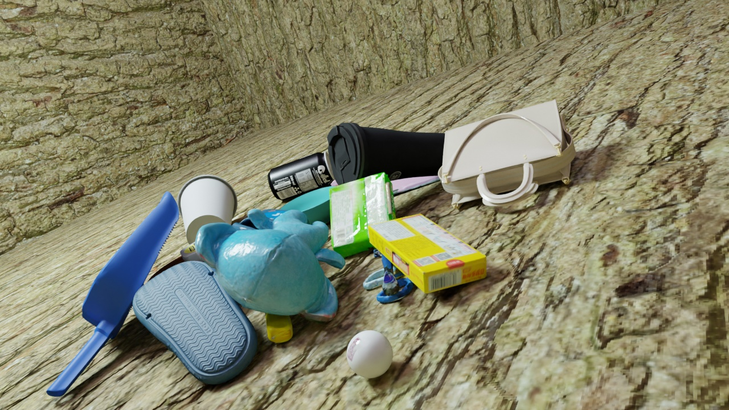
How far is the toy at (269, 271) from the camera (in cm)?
63.3
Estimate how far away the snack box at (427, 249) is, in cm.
59.8
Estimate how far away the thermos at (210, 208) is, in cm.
110.9
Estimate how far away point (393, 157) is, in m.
0.81
